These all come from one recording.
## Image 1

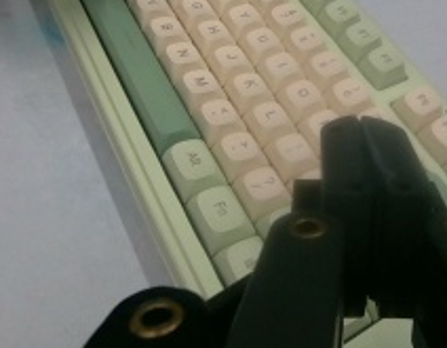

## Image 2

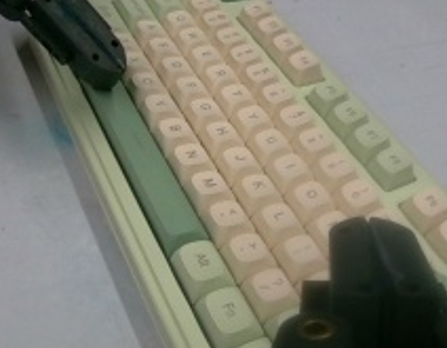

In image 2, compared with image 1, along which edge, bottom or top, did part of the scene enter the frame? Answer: Top.
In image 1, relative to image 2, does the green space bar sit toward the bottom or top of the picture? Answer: Top.
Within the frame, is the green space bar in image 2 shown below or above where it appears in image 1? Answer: Below.
